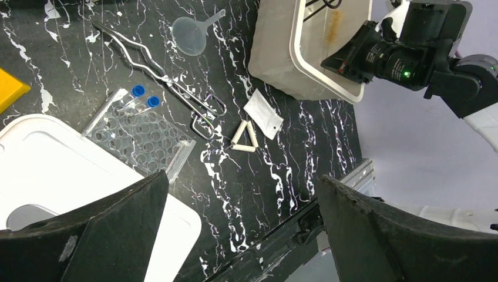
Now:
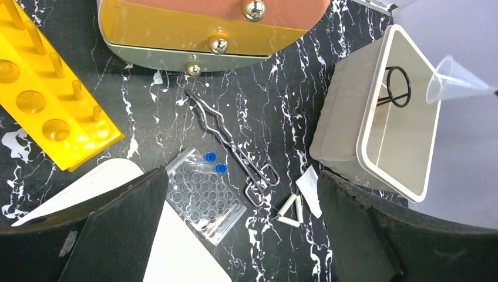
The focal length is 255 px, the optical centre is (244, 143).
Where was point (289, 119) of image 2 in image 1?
[225, 43]
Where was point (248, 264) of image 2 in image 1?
[211, 195]
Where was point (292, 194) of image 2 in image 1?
[243, 121]
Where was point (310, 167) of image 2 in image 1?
[256, 90]
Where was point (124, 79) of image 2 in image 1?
[4, 15]
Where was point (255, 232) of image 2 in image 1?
[212, 164]
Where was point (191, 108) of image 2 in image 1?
[107, 44]
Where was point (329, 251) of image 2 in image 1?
[289, 168]
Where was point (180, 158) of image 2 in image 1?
[109, 103]
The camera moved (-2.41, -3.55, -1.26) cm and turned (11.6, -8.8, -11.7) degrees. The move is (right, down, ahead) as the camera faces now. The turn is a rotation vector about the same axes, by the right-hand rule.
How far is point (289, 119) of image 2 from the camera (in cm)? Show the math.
Match in image 1: (225, 43)
Lens distortion: small
With the camera's turn undone = (225, 43) rotated by (-11.6, 8.8, 11.7) degrees = (279, 100)
Shift in y = 100 - 119 = -19 px
Pixels from centre = 100 - 143 = -43 px
Depth = (focal length * move down - pixels from centre * move ahead) / shift = (255 * (-3.55) - (-43) * (-1.26)) / (-19) = (-905.25 - 54.18) / (-19) = -959.43 / (-19) = 50.5 cm
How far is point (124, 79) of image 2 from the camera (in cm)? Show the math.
Match in image 1: (4, 15)
Lens distortion: small
With the camera's turn undone = (4, 15) rotated by (-11.6, 8.8, 11.7) degrees = (104, 51)
Shift in y = 51 - 79 = -28 px
Pixels from centre = 51 - 143 = -92 px
Depth = (focal length * move down - pixels from centre * move ahead) / shift = (255 * (-3.55) - (-92) * (-1.26)) / (-28) = (-905.25 - 115.92) / (-28) = -1021.17 / (-28) = 36.5 cm
